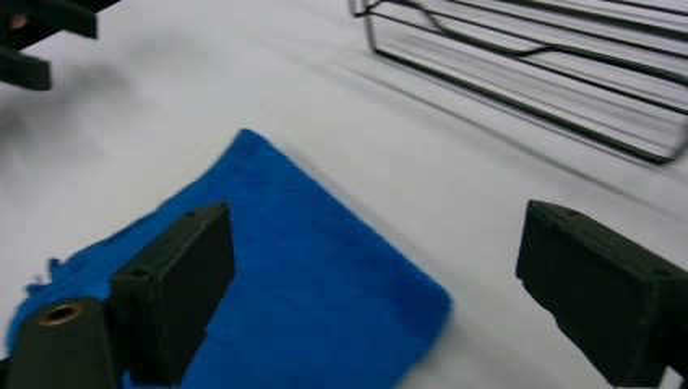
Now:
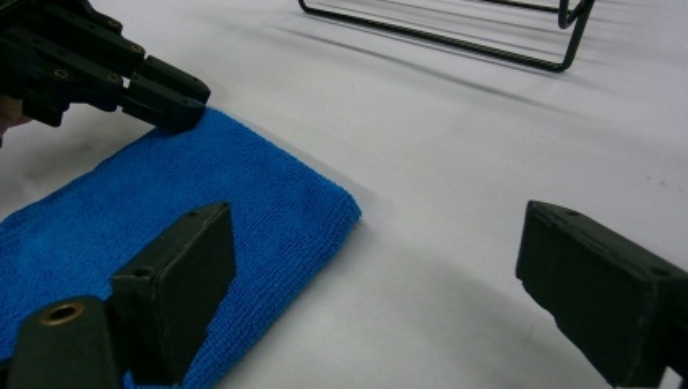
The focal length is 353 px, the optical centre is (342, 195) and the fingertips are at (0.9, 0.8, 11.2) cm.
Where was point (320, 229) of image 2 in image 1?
[414, 328]
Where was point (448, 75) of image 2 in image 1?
[537, 151]
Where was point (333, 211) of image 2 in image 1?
[428, 310]
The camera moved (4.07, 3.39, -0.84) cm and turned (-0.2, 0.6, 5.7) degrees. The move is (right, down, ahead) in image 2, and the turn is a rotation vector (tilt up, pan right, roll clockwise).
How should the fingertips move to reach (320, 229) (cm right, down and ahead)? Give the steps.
Match in image 1: (414, 328)
Lens distortion: small
With the camera's turn undone = (414, 328) rotated by (0.2, -0.6, -5.7) degrees = (423, 319)
Parallax in x = 423 - 320 = 103 px
Pixels from centre = 423 - 342 = 81 px
Depth = (focal length * move right - pixels from centre * move ahead) / parallax = (353 * 4.07 - 81 * (-0.84)) / 103 = (1436.71 - (-68.04)) / 103 = 1504.75 / 103 = 14.6 cm
Right of the camera = (x - centre x) * depth / focal length = (320 - 342) * 14.6 / 353 = -0.9 cm
Down from the camera = (y - centre y) * depth / focal length = (229 - 195) * 14.6 / 353 = 1.4 cm
From the fingertips = (right, down, depth) - fingertips = (-0.9, 1.4, 14.6) - (0.9, 0.8, 11.2) = (-1.8, 0.6, 3.4) cm
Between the fingers? no
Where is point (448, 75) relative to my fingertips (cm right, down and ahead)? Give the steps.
Match in image 1: (537, 151)
Lens distortion: small
With the camera's turn undone = (537, 151) rotated by (0.2, -0.6, -5.7) degrees = (527, 131)
Parallax in x = 527 - 448 = 79 px
Pixels from centre = 527 - 342 = 185 px
Depth = (focal length * move right - pixels from centre * move ahead) / parallax = (353 * 4.07 - 185 * (-0.84)) / 79 = (1436.71 - (-155.4)) / 79 = 1592.11 / 79 = 20.2 cm
Right of the camera = (x - centre x) * depth / focal length = (448 - 342) * 20.2 / 353 = 6.1 cm
Down from the camera = (y - centre y) * depth / focal length = (75 - 195) * 20.2 / 353 = -6.9 cm
From the fingertips = (right, down, depth) - fingertips = (6.1, -6.9, 20.2) - (0.9, 0.8, 11.2) = (5.2, -7.7, 9.0) cm
Between the fingers? no
